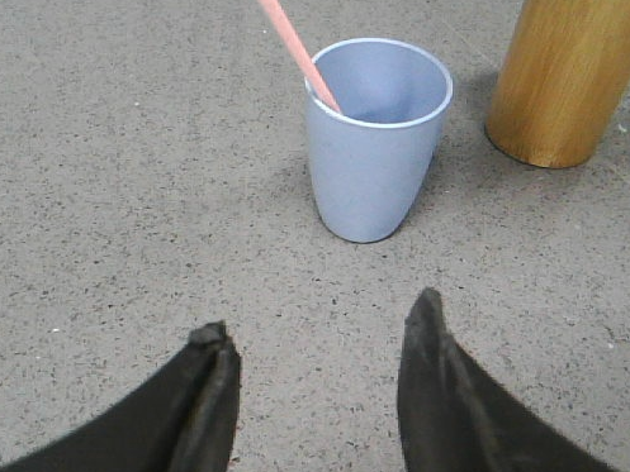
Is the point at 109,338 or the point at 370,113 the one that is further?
the point at 370,113

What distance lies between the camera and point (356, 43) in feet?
1.144

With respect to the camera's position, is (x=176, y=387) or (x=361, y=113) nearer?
(x=176, y=387)

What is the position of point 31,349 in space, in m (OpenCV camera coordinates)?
(-0.150, 0.060, 0.337)

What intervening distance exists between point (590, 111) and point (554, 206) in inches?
2.58

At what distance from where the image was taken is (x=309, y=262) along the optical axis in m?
0.380

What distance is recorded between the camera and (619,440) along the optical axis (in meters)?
0.311

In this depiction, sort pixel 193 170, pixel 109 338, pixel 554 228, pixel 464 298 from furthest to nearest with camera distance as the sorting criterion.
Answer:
pixel 193 170 > pixel 554 228 > pixel 464 298 > pixel 109 338

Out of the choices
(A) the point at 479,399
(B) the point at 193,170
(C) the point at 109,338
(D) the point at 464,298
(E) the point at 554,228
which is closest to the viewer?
(A) the point at 479,399

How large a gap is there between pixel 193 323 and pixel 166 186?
0.112 m

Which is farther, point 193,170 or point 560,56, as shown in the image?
point 193,170

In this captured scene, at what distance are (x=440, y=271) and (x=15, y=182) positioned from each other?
0.281 meters

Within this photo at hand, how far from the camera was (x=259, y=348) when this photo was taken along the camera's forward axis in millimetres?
340

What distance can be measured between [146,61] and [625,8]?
1.159 ft

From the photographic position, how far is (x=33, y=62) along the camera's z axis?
1.652ft

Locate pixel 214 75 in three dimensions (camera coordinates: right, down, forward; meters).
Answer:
(-0.080, -0.130, 0.502)

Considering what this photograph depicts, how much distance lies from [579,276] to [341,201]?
15.5 cm

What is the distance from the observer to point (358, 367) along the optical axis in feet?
1.096

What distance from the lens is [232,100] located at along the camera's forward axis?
0.482m

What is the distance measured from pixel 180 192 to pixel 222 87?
0.118 meters

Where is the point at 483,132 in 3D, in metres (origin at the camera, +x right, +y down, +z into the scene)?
(0.127, -0.078, 0.466)

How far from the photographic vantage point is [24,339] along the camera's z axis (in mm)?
340

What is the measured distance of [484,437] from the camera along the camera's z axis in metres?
0.082
